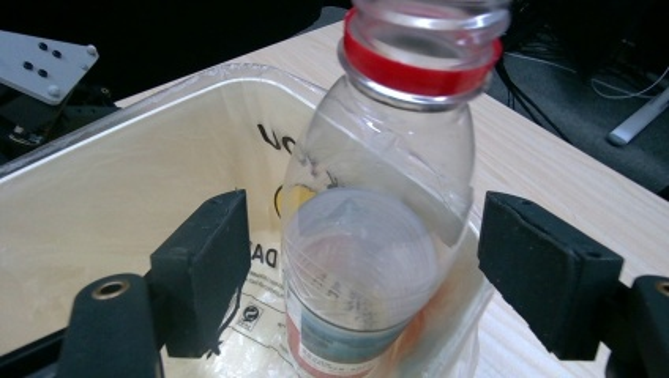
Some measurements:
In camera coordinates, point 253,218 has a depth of 262 mm.
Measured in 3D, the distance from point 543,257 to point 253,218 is 217 mm.
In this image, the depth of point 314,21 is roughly 1486 mm.
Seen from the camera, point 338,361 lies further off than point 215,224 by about 63 mm.
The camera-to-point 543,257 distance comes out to 73 mm.
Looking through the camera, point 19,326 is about 147 mm away.
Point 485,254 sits 94 mm from the camera.
